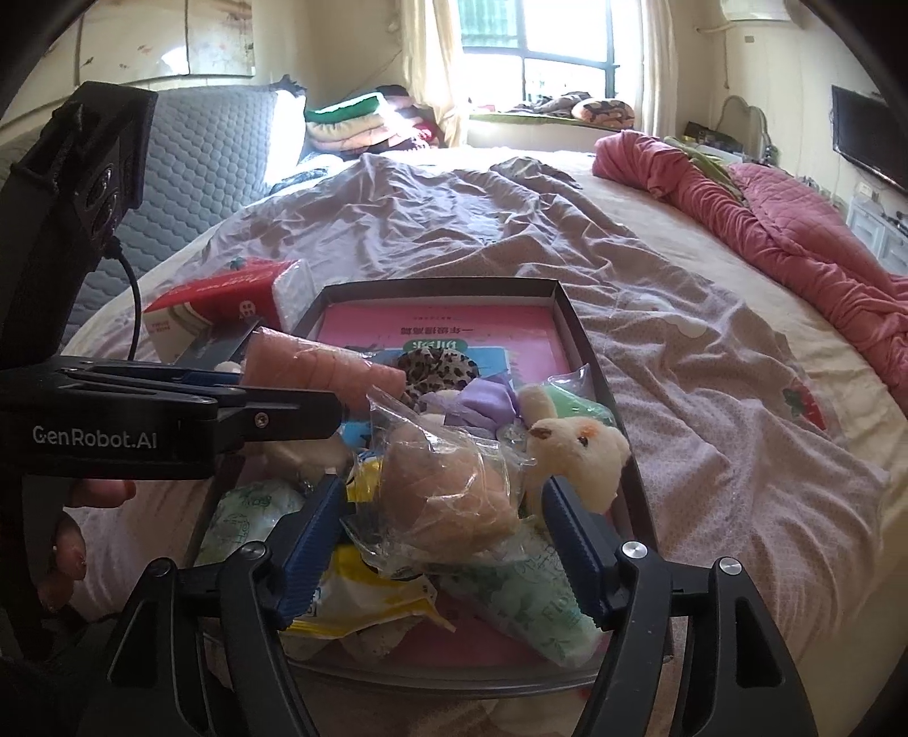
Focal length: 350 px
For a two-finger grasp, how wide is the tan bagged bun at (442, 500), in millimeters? around 47 millimeters
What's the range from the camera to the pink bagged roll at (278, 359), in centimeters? around 15.0 centimeters
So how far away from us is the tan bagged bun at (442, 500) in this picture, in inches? around 4.2 inches
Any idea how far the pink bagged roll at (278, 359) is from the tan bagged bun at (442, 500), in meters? around 0.101 meters
